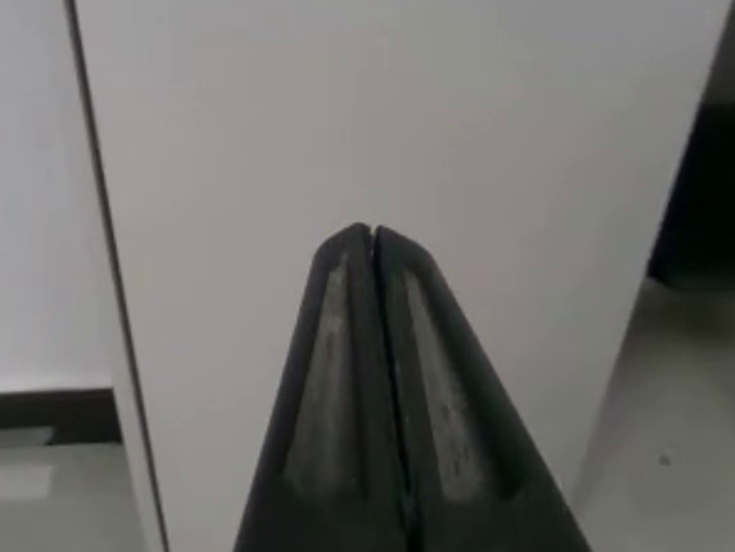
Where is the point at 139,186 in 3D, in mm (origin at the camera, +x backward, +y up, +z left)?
(-293, 33, 85)

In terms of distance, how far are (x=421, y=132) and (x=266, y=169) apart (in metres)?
0.06

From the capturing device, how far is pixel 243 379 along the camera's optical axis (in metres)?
0.37

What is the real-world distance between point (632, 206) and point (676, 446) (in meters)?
0.29

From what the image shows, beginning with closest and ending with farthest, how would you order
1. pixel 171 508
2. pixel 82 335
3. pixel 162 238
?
1. pixel 162 238
2. pixel 171 508
3. pixel 82 335

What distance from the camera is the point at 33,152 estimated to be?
515 millimetres

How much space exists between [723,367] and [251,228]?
45.6 centimetres

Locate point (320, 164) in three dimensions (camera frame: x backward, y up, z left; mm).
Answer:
(-301, 42, 18)

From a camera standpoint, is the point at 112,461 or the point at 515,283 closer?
the point at 515,283

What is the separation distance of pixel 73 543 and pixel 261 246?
0.40m

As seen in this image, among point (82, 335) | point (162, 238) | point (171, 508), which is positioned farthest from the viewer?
point (82, 335)

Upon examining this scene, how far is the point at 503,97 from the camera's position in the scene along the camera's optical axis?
0.30m

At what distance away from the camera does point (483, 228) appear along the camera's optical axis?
13.29 inches

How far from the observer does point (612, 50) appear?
29.4cm

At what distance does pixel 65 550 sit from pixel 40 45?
0.37 metres

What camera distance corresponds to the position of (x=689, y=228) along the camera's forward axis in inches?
17.26

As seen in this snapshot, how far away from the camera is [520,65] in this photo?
291mm

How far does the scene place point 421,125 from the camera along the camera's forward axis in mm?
299

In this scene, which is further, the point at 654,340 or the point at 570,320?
the point at 654,340

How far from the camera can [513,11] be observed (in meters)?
0.28

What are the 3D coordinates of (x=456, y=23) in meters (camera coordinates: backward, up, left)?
(-0.276, 0.086, -0.029)

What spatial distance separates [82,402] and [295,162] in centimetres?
43.3
